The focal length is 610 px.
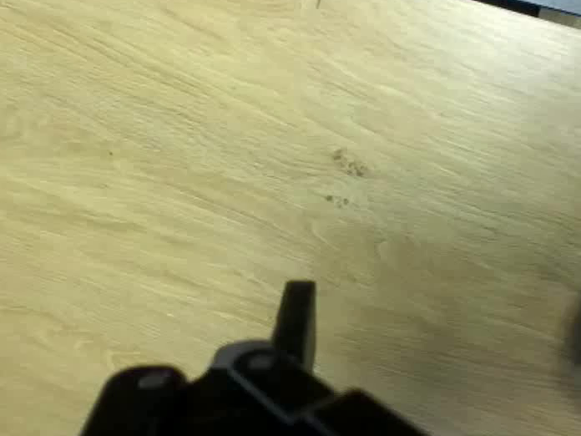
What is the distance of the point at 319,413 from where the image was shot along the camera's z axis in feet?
0.301

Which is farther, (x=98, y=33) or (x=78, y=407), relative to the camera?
(x=78, y=407)

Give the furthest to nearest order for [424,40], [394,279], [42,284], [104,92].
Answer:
1. [42,284]
2. [104,92]
3. [394,279]
4. [424,40]

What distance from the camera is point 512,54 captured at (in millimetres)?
358

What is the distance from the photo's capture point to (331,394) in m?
0.101

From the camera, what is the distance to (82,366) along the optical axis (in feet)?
1.697

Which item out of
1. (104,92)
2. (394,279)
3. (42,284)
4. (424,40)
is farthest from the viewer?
(42,284)

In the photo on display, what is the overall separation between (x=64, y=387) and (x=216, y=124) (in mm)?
267

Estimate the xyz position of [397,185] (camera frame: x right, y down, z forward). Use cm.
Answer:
(7.0, -2.1, 39.7)

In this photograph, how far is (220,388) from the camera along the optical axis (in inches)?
4.50

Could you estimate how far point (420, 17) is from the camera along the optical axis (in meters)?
0.372

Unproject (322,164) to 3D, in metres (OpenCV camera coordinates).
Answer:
(0.022, -0.035, 0.411)

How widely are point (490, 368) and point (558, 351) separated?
47 mm

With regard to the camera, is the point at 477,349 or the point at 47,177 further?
the point at 47,177

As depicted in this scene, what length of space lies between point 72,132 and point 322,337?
23.6 centimetres

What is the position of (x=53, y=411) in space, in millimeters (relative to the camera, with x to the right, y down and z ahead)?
(-201, 167, 540)

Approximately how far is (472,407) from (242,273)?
0.190 metres

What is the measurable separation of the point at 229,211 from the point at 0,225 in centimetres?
19.9

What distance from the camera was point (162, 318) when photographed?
48.0cm

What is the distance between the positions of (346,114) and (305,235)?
87 mm

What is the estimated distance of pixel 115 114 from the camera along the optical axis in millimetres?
454

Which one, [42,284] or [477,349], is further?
[42,284]

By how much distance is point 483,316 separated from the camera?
398 millimetres
